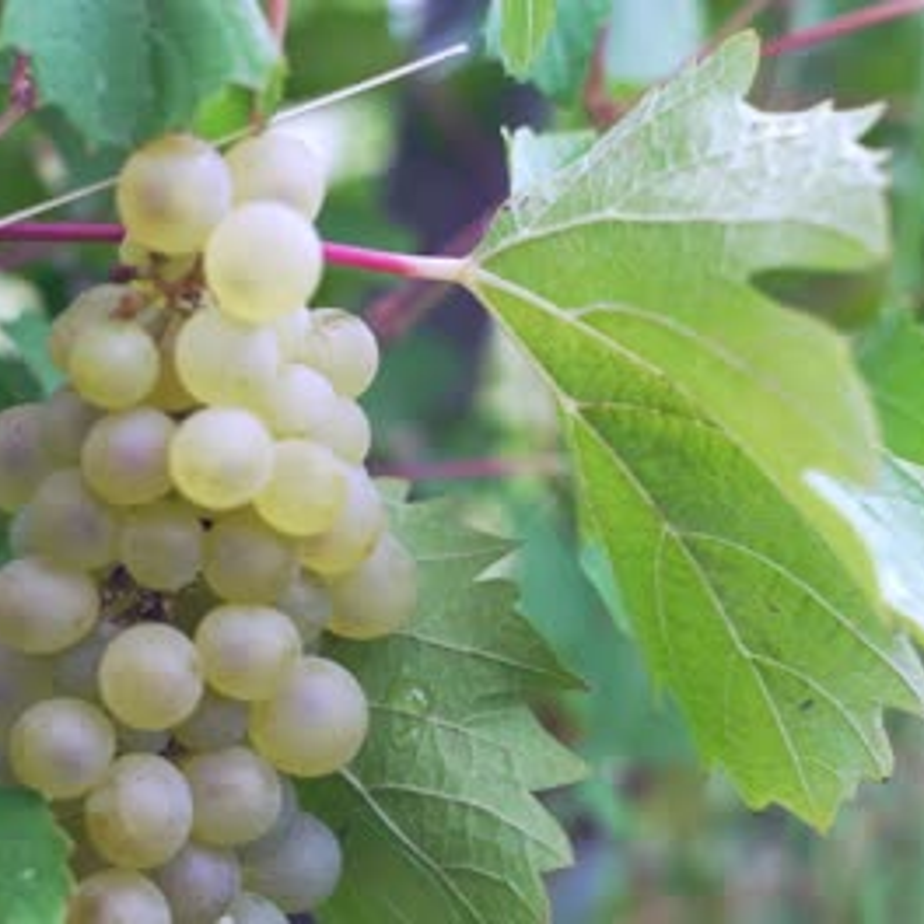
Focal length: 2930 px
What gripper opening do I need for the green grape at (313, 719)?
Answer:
1.6 cm
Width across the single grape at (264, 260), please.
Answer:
1.5 cm
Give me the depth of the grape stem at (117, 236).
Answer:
40.0 cm
